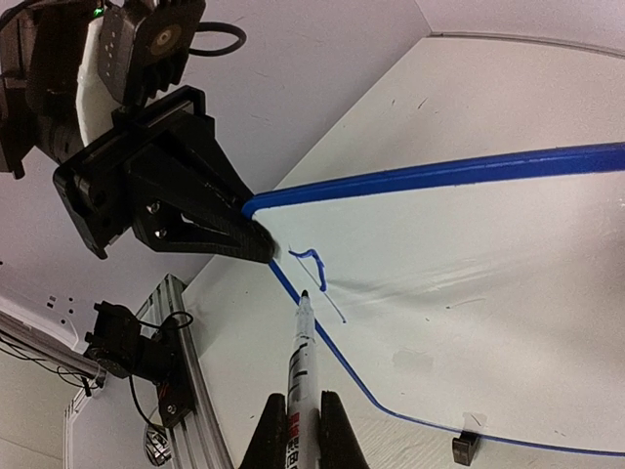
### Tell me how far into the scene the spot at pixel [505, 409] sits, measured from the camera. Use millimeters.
149

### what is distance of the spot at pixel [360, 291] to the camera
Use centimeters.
14.4

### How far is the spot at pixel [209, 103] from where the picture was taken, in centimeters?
50.6

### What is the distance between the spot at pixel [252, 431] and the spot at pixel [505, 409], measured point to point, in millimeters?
282

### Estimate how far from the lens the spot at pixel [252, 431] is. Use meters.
0.335

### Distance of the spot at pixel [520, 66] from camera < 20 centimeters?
No

